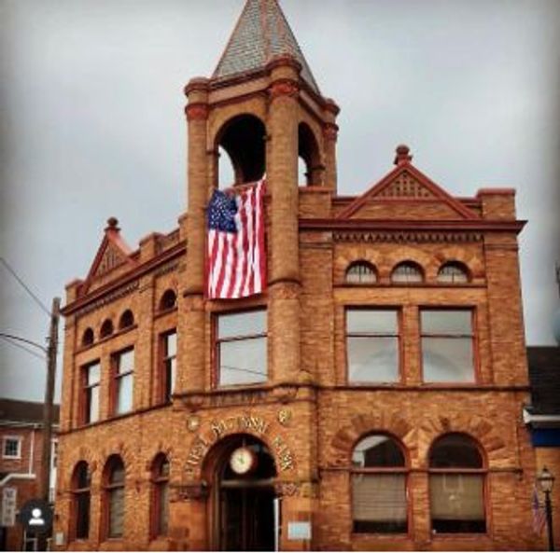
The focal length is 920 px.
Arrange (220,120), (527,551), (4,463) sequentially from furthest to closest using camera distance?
(4,463), (220,120), (527,551)

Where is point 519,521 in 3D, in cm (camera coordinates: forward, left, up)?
(2366, -615, -630)

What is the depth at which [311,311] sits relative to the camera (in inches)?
990

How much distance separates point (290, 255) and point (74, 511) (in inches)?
531

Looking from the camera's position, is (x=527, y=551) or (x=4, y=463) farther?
(x=4, y=463)

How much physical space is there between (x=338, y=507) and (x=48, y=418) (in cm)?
795

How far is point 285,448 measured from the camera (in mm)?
23797

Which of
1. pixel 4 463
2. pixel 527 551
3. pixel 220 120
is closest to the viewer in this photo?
pixel 527 551

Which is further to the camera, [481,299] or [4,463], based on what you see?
[4,463]

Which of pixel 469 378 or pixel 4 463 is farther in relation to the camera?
pixel 4 463

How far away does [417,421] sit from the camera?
2438 cm

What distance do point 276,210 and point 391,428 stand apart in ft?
22.0

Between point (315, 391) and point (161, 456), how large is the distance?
6.15m

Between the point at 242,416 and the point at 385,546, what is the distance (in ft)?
16.3

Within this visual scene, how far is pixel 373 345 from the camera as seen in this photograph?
2539cm

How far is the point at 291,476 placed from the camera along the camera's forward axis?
2353 centimetres

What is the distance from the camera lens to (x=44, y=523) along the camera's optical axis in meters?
22.3

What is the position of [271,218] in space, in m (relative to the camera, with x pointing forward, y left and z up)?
(25.75, 0.25, 1.62)

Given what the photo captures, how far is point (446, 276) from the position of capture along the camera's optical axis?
2589 centimetres

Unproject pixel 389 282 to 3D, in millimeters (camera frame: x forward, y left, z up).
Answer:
(25547, -3041, -155)

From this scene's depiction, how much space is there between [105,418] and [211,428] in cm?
734

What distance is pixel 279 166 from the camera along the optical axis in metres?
25.9

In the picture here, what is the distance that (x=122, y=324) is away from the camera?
31.3 metres
